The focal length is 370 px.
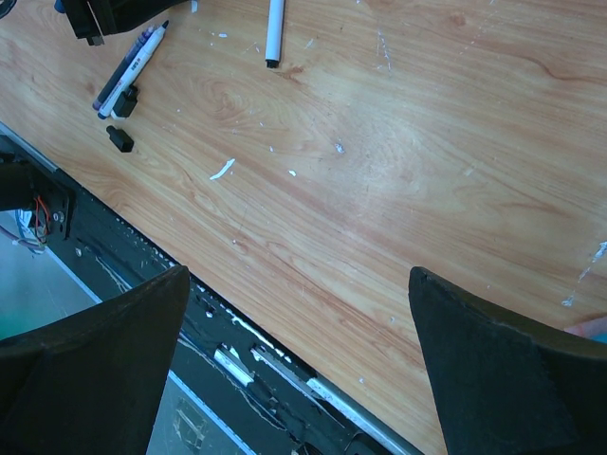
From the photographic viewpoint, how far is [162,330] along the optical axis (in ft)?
0.401

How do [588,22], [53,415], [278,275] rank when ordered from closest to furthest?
[53,415] < [588,22] < [278,275]

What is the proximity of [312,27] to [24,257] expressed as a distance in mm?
562

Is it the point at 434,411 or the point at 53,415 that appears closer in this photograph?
the point at 53,415

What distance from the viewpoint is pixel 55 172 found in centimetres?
46.7

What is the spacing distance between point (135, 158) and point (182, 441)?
31.7cm

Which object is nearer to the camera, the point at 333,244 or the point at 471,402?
the point at 471,402

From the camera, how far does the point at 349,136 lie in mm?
249

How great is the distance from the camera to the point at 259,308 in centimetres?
31.9

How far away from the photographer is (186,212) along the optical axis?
0.348 metres

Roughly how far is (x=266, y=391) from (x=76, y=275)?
30.9 cm

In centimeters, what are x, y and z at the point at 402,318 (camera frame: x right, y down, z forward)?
(6.9, 6.4, 25.0)

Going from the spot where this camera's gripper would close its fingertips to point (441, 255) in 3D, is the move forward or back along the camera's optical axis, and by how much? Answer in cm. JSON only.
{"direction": "forward", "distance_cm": 8.0}

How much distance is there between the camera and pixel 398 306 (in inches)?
9.85

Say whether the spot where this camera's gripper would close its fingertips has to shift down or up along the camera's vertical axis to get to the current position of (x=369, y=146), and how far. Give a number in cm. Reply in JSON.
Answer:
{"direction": "up", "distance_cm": 7.1}

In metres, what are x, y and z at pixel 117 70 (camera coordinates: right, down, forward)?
(-0.180, -0.152, 0.358)

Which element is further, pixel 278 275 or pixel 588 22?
pixel 278 275

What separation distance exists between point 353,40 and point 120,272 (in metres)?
0.351

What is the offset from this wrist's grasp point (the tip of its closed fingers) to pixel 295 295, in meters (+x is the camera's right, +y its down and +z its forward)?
(0.002, 0.036, 0.146)

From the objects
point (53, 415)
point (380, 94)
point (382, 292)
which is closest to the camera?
point (53, 415)

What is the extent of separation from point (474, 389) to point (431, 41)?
0.192m

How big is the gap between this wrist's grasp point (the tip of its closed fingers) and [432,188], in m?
0.123

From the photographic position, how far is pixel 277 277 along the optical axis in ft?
0.993

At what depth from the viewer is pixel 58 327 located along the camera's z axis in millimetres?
84

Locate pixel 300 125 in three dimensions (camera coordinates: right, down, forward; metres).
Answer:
(-0.001, -0.072, 0.267)

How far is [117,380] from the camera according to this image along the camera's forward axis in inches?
3.61

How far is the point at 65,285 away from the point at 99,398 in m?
0.499
